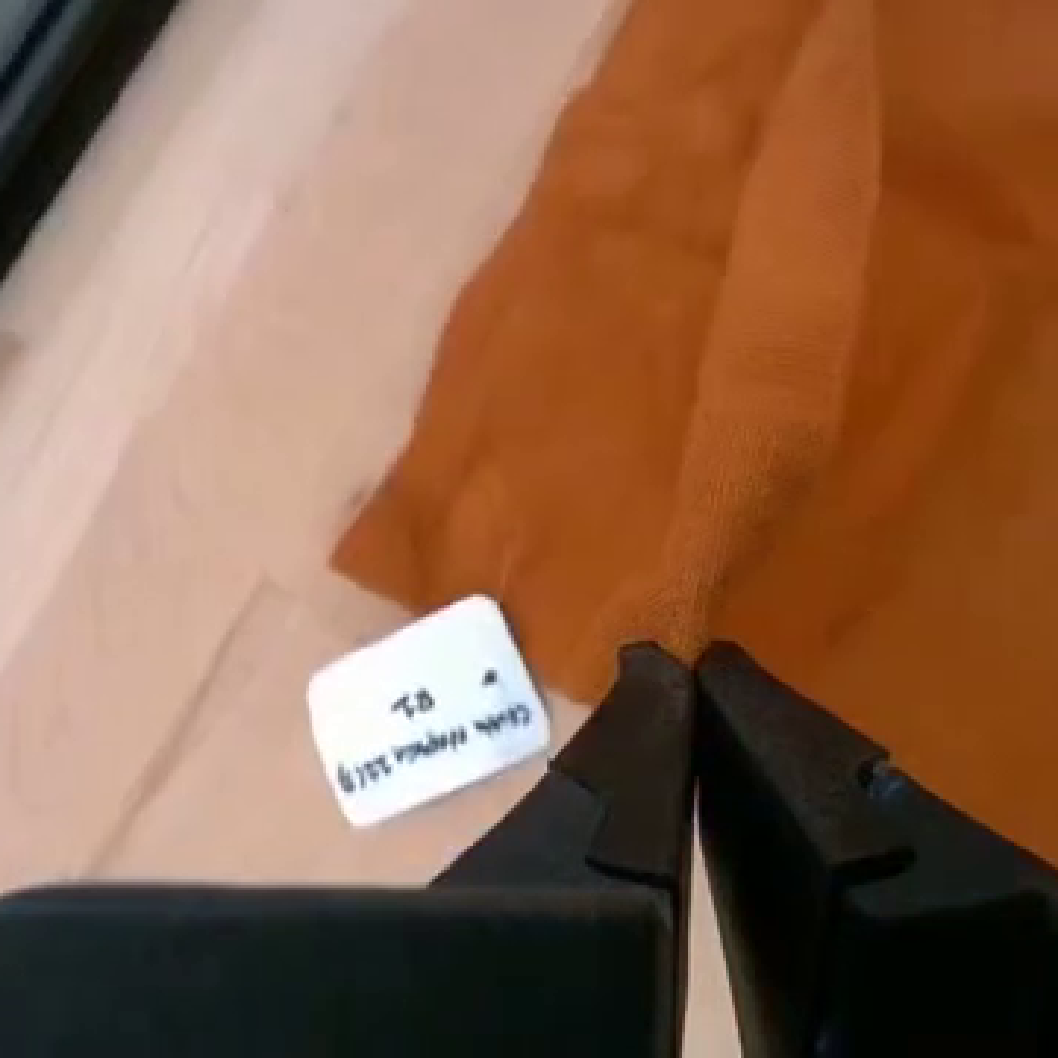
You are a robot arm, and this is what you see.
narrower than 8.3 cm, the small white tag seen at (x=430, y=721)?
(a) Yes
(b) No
a
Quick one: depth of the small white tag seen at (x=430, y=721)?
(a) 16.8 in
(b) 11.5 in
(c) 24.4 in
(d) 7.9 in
d
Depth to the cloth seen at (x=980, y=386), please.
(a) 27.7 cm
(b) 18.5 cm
b
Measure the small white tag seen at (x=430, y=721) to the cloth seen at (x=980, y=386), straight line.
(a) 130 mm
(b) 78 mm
a
